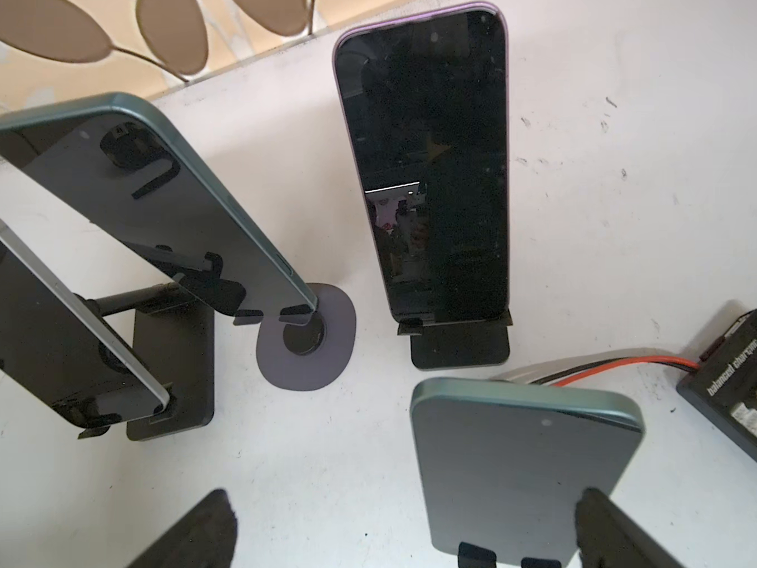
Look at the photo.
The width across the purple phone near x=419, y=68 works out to 2.7 in.
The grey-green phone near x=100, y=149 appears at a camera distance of 5.3 in.
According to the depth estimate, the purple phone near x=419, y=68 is 5.9 in from the camera.
